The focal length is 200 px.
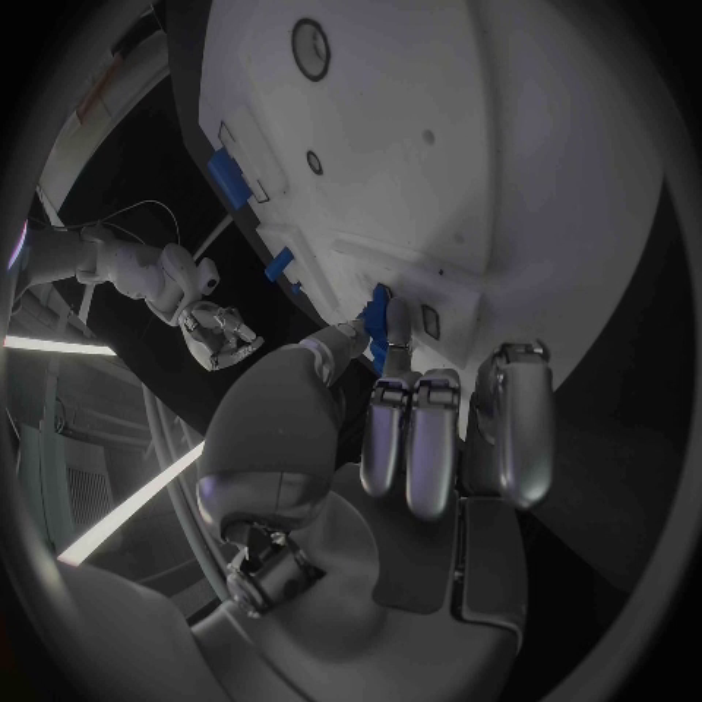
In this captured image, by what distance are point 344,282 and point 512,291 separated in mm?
155

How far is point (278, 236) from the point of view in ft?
0.68

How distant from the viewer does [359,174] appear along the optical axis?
7.4 cm

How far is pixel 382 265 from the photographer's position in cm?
11.2

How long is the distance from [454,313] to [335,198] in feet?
0.27

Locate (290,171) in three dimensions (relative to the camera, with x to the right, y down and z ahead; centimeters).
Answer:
(-4.8, -11.1, 12.2)

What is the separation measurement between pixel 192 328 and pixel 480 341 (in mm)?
416

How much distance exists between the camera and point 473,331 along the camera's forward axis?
92 millimetres

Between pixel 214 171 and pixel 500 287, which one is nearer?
pixel 500 287

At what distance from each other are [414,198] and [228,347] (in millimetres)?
383

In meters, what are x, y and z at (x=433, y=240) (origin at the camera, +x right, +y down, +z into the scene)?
(0.033, -0.037, 0.071)

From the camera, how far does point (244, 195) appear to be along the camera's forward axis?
6.84 inches

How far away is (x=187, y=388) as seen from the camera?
1125mm

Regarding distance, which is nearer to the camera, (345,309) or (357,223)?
(357,223)

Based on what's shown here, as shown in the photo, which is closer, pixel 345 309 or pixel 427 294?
pixel 427 294

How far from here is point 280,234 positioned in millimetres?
203

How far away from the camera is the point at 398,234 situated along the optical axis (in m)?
0.08

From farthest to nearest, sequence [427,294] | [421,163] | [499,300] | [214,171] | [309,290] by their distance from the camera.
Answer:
[309,290] > [214,171] > [427,294] > [499,300] > [421,163]

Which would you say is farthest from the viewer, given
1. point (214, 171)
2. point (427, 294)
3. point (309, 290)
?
point (309, 290)

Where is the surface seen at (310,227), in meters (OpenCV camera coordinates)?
(-0.039, -0.093, 0.165)

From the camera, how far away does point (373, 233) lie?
97mm

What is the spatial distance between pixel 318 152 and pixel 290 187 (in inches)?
3.00

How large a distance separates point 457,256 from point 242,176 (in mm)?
221
